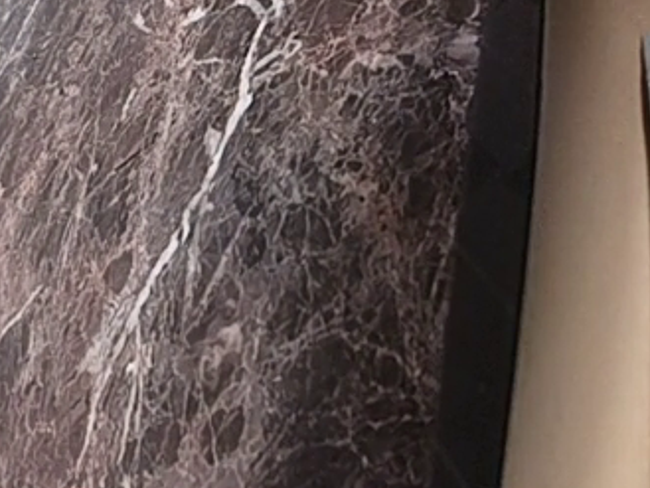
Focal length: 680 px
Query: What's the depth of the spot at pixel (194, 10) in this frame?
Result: 28.1 cm.
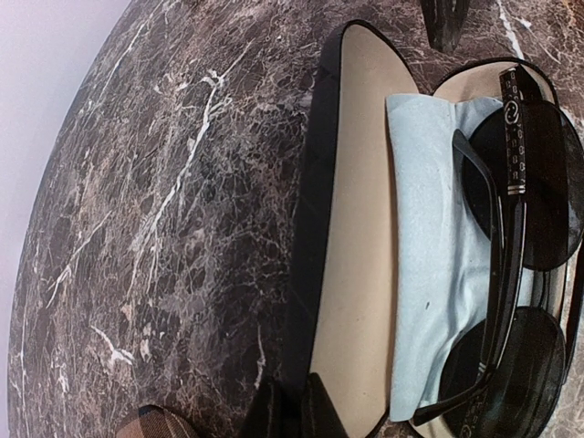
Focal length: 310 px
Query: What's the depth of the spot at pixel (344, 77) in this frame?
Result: 9.0 cm.
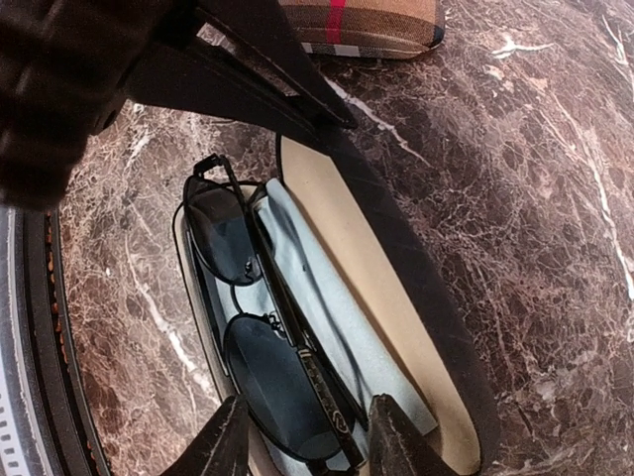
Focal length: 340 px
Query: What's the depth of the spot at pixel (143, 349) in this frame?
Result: 16.8 cm.
